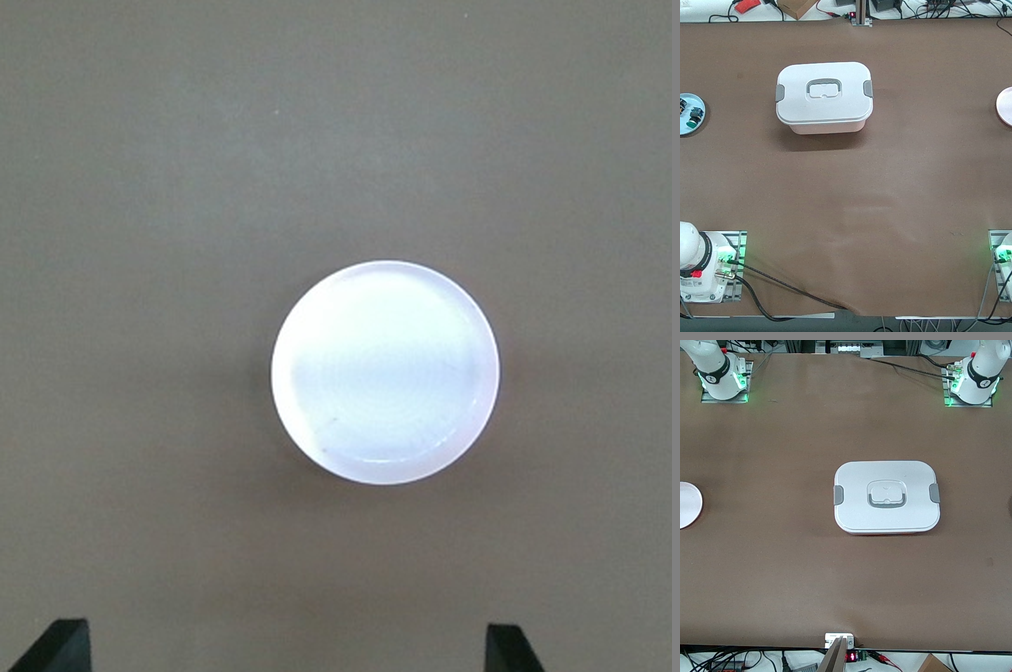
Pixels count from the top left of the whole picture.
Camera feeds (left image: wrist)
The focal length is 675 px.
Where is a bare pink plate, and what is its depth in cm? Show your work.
Location: (384, 374)
Edges: (272, 373), (499, 373)
Apparent size = 499 - 272 = 227 px
Actual size ≈ 18.7 cm
Depth = focal length * actual size / apparent size = 675 * 18.7 / 227 = 55.6 cm
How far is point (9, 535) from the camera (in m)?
0.595
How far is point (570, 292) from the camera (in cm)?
55.3
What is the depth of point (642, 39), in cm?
51.4
